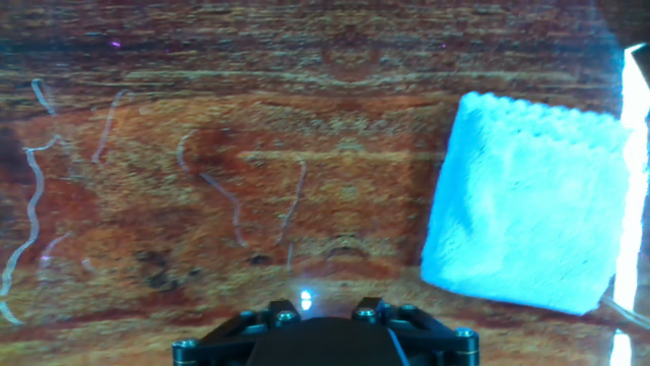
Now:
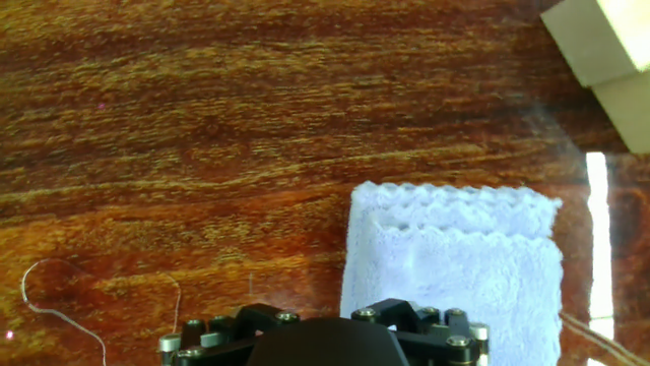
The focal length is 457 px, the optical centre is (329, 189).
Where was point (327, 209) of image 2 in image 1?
[434, 115]
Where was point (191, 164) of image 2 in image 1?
[329, 63]
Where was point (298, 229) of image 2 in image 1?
[407, 129]
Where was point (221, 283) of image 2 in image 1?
[338, 166]
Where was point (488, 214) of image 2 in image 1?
[575, 127]
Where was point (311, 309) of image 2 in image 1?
[407, 198]
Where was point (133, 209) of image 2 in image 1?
[278, 96]
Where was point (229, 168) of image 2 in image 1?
[358, 70]
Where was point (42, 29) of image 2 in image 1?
out of view
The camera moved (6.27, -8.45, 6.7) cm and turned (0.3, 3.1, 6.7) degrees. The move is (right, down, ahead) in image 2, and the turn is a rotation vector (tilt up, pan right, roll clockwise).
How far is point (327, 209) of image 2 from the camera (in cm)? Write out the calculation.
In image 1: (434, 115)
Lens distortion: small
With the camera's turn undone = (434, 115) rotated by (-0.3, -3.1, -6.7) degrees = (399, 108)
Parallax in y = 108 - 209 = -101 px
Pixels from centre = 108 - 189 = -81 px
Depth = (focal length * move down - pixels from centre * move ahead) / parallax = (457 * (-8.45) - (-81) * 6.7) / (-101) = (-3861.65 - (-542.7)) / (-101) = -3318.95 / (-101) = 32.9 cm
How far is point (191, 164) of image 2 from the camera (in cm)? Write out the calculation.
In image 1: (329, 63)
Lens distortion: small
With the camera's turn undone = (329, 63) rotated by (-0.3, -3.1, -6.7) degrees = (290, 68)
Parallax in x = 290 - 191 = 99 px
Pixels from centre = 290 - 329 = -39 px
Depth = (focal length * move right - pixels from centre * move ahead) / parallax = (457 * 6.27 - (-39) * 6.7) / 99 = (2865.39 - (-261.3)) / 99 = 3126.69 / 99 = 31.6 cm
